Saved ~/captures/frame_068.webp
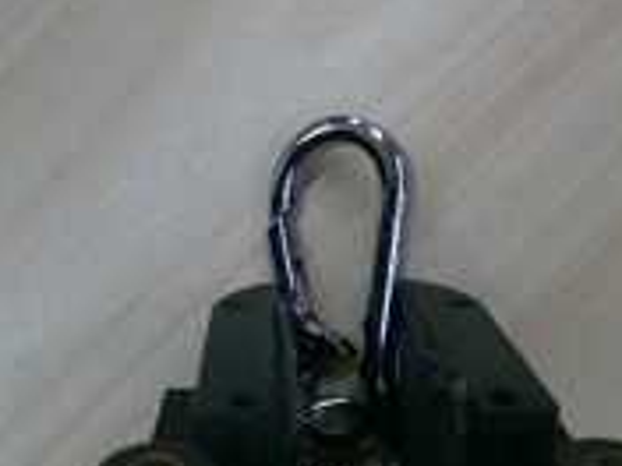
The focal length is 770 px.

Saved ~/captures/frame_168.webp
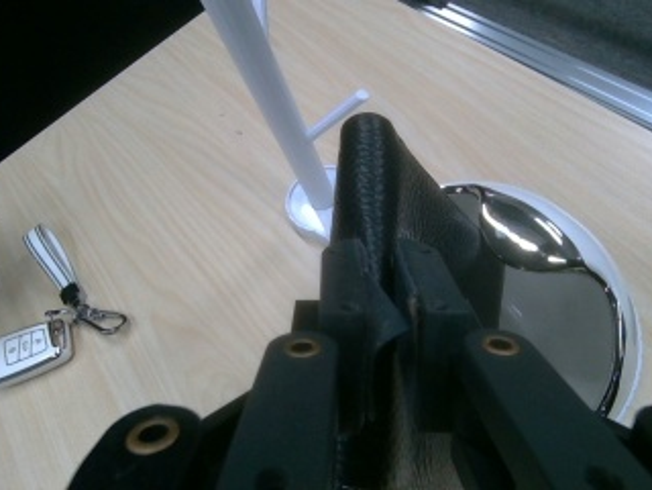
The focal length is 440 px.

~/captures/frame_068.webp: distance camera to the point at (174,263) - 11.1 cm.
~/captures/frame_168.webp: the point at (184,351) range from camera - 32.0 cm.
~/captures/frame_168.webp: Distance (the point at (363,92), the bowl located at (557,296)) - 14.1 cm.
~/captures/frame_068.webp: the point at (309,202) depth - 11.3 cm.
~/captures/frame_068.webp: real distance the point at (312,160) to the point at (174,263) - 2.5 cm.
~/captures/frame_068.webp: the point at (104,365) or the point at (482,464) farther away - The point at (104,365).
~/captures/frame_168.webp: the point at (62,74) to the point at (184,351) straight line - 50.9 cm.
